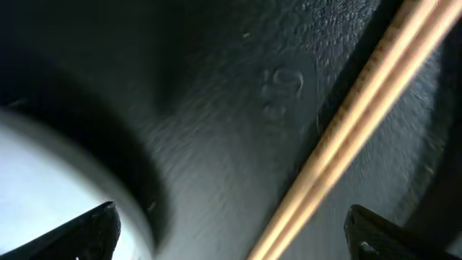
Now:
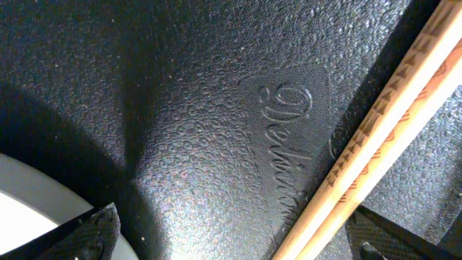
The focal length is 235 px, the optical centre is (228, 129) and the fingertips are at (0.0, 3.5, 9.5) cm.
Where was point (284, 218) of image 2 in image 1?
[277, 189]
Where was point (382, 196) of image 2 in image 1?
[362, 169]
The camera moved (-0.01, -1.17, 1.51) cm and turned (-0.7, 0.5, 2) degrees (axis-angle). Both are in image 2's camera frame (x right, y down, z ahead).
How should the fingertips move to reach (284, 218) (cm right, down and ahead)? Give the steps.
In image 1: (277, 189)
Lens distortion: small
With the camera's turn undone = (277, 189) rotated by (0.7, -0.5, -2) degrees = (277, 184)
Parallax in y = 184 - 218 = -34 px
Pixels from centre = 184 - 129 = 55 px
Depth = (focal length * move down - pixels from centre * move ahead) / parallax = (235 * (-1.17) - 55 * 1.51) / (-34) = (-274.95 - 83.05) / (-34) = -358 / (-34) = 10.5 cm
Right of the camera = (x - centre x) * depth / focal length = (284 - 228) * 10.5 / 235 = 2.5 cm
Down from the camera = (y - centre y) * depth / focal length = (218 - 129) * 10.5 / 235 = 4.0 cm
Offset = (right, down, depth) - fingertips = (2.5, 4.0, 10.5) - (0.0, 3.5, 9.5) = (2.5, 0.5, 1.0) cm
If I closed now, would that point be between the fingertips? maybe
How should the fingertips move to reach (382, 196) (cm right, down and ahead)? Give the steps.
In image 1: (362, 169)
Lens distortion: small
With the camera's turn undone = (362, 169) rotated by (0.7, -0.5, -2) degrees = (360, 161)
Parallax in y = 161 - 196 = -35 px
Pixels from centre = 161 - 129 = 32 px
Depth = (focal length * move down - pixels from centre * move ahead) / parallax = (235 * (-1.17) - 32 * 1.51) / (-35) = (-274.95 - 48.32) / (-35) = -323.27 / (-35) = 9.2 cm
Right of the camera = (x - centre x) * depth / focal length = (382 - 228) * 9.2 / 235 = 6.0 cm
Down from the camera = (y - centre y) * depth / focal length = (196 - 129) * 9.2 / 235 = 2.6 cm
Offset = (right, down, depth) - fingertips = (6.0, 2.6, 9.2) - (0.0, 3.5, 9.5) = (6.0, -0.9, -0.3) cm
If I closed now, would that point be between the fingertips? no
